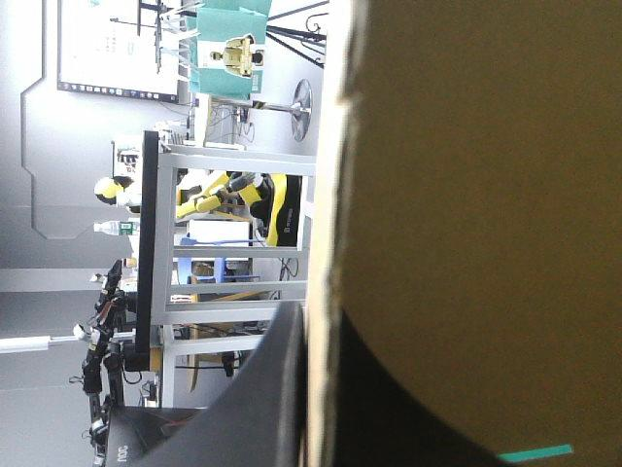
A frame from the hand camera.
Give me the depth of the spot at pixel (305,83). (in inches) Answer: That's 133.9 inches.
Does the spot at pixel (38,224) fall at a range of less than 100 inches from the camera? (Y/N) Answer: N
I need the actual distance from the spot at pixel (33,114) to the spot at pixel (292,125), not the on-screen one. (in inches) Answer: ~116.3 inches
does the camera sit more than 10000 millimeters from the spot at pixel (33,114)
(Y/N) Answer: N
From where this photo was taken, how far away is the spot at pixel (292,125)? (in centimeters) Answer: Looks like 368.4 centimeters.
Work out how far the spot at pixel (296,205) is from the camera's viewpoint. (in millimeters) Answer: Looks like 3162 millimeters.
